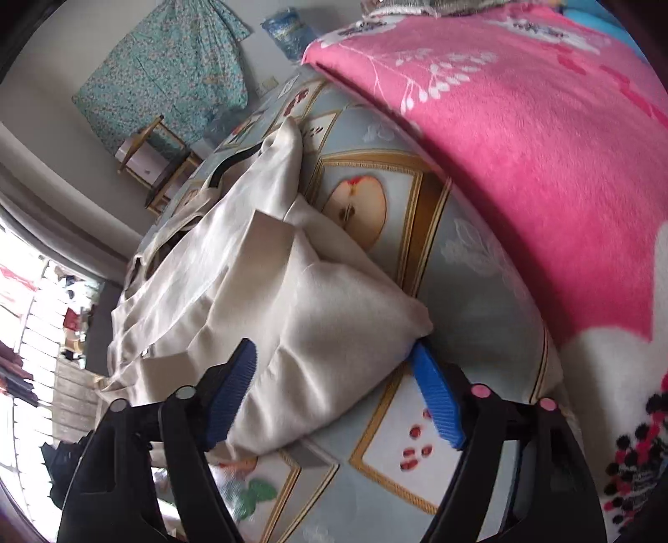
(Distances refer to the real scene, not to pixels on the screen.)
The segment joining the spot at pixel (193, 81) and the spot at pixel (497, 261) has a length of 207.7 cm.
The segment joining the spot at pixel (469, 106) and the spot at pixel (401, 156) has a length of 8.0 cm.
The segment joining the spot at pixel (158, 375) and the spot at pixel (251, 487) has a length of 11.7 cm.
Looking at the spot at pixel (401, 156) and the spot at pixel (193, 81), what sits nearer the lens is the spot at pixel (401, 156).
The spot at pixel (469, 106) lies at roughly 15.4 cm from the camera.
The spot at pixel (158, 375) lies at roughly 16.6 cm from the camera.
